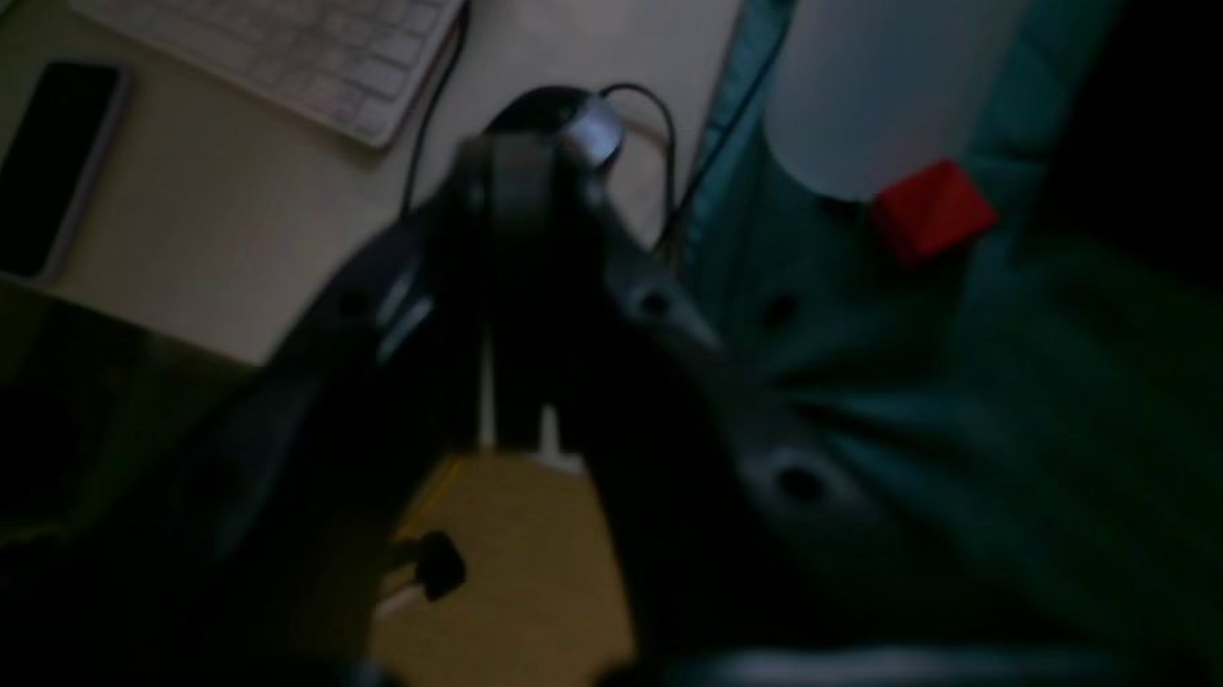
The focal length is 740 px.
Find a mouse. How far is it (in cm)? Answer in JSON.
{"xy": [568, 110], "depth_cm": 33.2}
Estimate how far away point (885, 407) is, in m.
0.279
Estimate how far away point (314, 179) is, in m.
0.384
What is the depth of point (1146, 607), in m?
0.241
